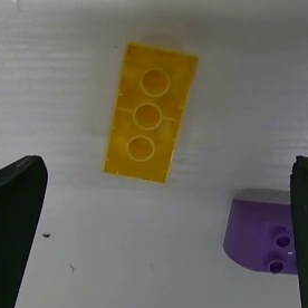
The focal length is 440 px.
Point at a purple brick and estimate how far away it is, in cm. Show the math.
Location: (267, 239)
Edge pixels: (260, 271), (262, 190)
Size in pixels = sqrt((262 - 260)^2 + (271 - 190)^2) = 81 px
Actual size ≈ 4.2 cm
Distance = focal length * actual size / size in pixels = 440 * 4.2 / 81 = 22.8 cm
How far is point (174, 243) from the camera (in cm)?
24.5
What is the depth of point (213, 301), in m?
0.260
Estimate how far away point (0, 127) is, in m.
0.217
